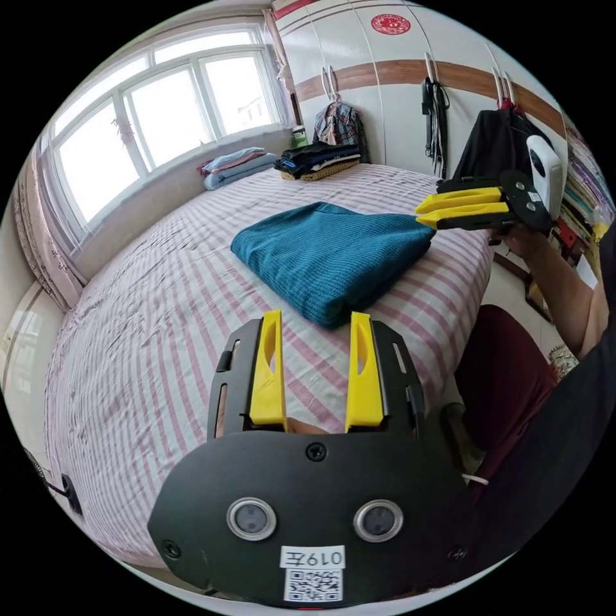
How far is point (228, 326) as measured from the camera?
283 mm

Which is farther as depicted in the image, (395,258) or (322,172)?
(322,172)

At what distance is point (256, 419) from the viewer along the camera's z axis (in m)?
0.062

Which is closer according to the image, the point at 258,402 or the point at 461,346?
the point at 258,402

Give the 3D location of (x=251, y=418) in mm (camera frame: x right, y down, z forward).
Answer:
(-24, 42, 62)

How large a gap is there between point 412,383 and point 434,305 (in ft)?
0.663

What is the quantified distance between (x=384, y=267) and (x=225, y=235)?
51.6cm

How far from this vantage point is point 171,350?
0.280m

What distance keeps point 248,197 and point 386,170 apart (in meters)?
0.704

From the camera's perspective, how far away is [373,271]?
227 millimetres

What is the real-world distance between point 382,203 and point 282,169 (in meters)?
0.696

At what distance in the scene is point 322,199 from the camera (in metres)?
0.546

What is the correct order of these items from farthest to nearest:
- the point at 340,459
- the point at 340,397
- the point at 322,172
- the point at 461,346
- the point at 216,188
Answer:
the point at 216,188
the point at 322,172
the point at 461,346
the point at 340,397
the point at 340,459

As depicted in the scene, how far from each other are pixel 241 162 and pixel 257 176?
1.369ft

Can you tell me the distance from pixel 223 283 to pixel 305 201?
0.421 m

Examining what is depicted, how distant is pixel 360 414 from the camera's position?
63mm

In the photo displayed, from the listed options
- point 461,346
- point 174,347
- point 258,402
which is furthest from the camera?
point 174,347

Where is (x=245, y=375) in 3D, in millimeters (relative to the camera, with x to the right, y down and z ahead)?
(-31, 29, 78)

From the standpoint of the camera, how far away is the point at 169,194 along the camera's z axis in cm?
123.6

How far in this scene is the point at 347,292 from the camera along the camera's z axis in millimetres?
215

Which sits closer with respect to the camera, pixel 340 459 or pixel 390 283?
pixel 340 459

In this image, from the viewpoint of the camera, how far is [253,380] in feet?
0.248

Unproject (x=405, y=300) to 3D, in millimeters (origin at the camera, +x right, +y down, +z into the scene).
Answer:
(133, -18, 237)
